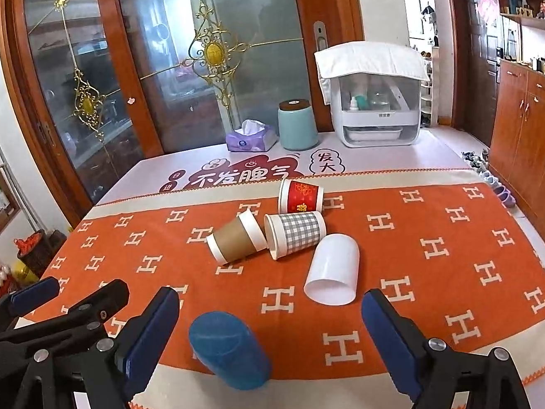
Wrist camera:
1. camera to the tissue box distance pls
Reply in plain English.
About 76 centimetres from the camera.
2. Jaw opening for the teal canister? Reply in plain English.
I'd put it at 11 centimetres.
